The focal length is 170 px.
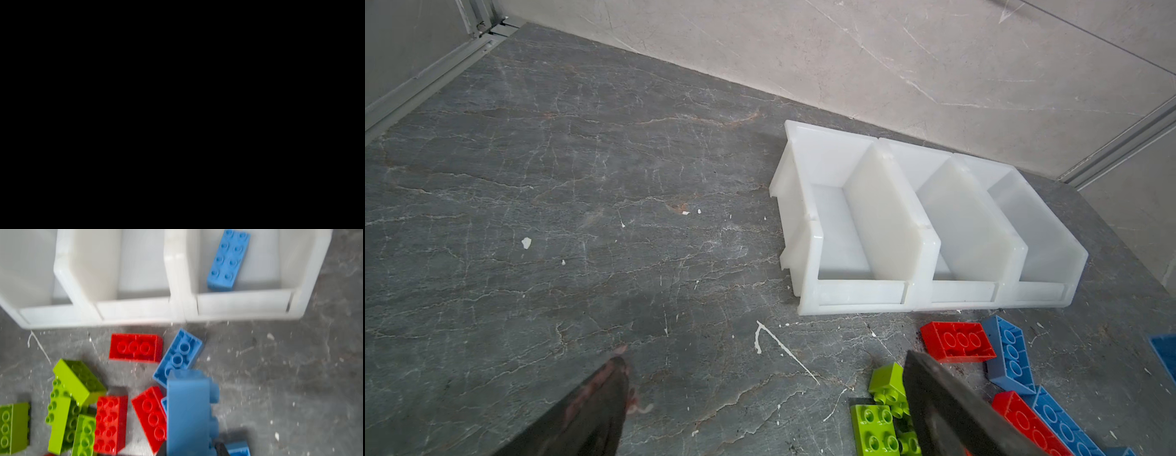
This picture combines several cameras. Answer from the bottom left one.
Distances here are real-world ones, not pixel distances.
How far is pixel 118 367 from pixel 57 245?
5.60 inches

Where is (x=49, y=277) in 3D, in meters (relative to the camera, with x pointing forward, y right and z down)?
(0.286, -0.207, -0.095)

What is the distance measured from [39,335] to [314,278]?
1.232 ft

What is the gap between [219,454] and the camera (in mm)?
76

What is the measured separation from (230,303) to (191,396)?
122 mm

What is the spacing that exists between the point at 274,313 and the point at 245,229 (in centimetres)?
12.1

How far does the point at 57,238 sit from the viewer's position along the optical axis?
190mm

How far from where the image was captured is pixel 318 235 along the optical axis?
0.123m

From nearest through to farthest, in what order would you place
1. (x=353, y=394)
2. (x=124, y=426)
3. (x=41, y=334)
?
(x=353, y=394)
(x=124, y=426)
(x=41, y=334)

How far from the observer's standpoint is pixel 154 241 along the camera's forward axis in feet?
0.821

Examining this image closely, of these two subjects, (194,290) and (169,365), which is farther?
(169,365)

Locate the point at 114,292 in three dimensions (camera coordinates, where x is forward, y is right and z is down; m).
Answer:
(0.248, -0.093, -0.065)

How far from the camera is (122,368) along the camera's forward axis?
23.7 cm

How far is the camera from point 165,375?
195 millimetres

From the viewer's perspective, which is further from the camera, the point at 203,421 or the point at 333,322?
the point at 333,322

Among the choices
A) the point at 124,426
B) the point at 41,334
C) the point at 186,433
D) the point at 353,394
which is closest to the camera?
the point at 186,433

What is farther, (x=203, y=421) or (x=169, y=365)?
(x=169, y=365)

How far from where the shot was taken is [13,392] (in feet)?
0.935

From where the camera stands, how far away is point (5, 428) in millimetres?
252

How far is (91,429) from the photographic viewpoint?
221 mm

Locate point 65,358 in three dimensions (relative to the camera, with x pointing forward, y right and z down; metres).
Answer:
(0.267, -0.175, 0.024)

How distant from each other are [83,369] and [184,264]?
19.6cm

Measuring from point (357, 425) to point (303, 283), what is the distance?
0.486 feet
